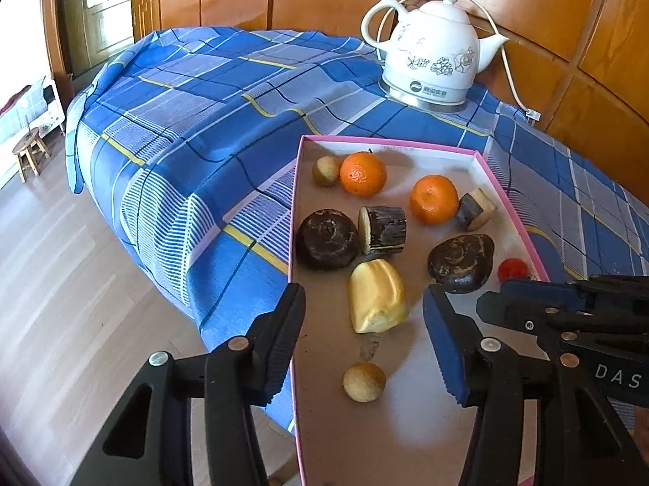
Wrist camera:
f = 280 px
Operator: Say the depth of the small brown fruit at (363, 380). (Unit: centimetres) Just the number.
Robot: 12.8
Operator: i need the depth for the pink-rimmed tray
(Unit: centimetres) Just the number.
Robot: 12.3
Operator: I'd like to know the width of the dark round fruit at (325, 242). (Unit: centimetres) Just the number.
Robot: 4.2
Operator: Which of these two is further from the camera: the red tomato, the white kettle?
Robot: white kettle
